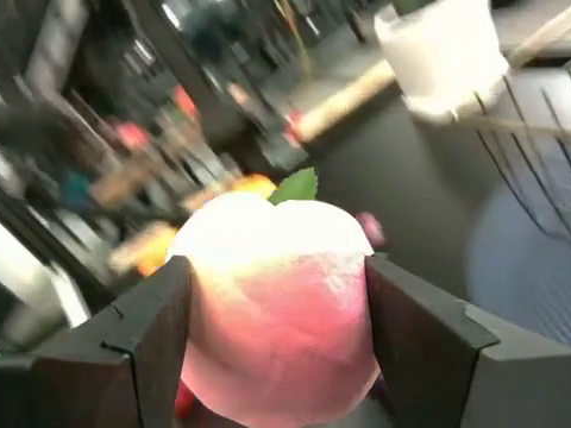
The point at [526, 167] is how far from the point at [437, 172]?
Options: 2.2 in | 3.4 in

3.4 in

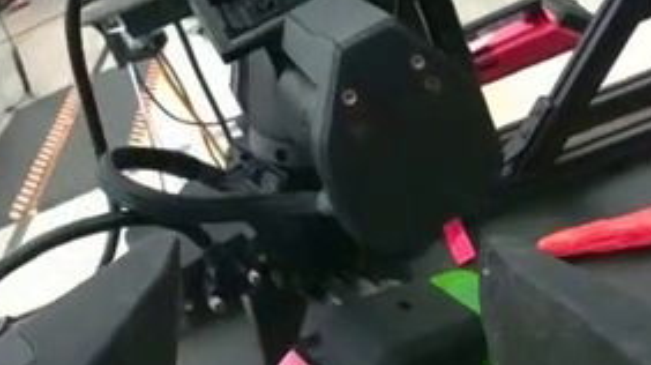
The point at [116, 95] is how far from the point at [271, 15]?
Options: 70.4 in | 279.8 in | 140.3 in | 35.3 in

140.3 in

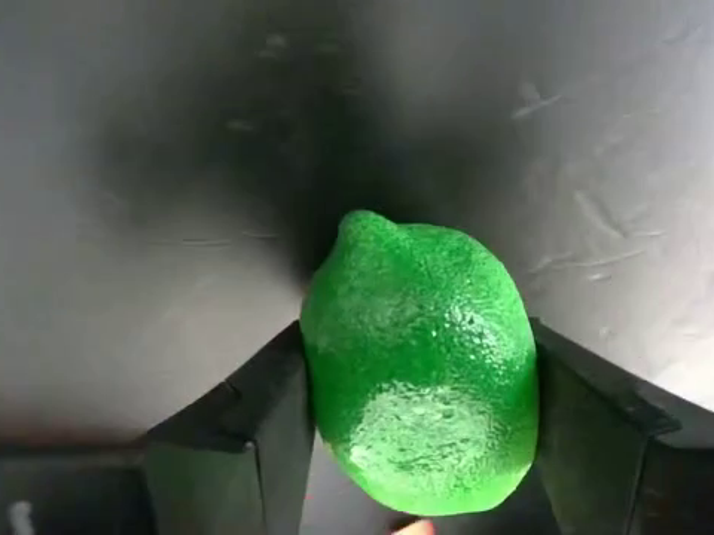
The point at [73, 137] is how far from the point at [2, 314]?
Options: 2.0 in | 1.0 in

2.0 in

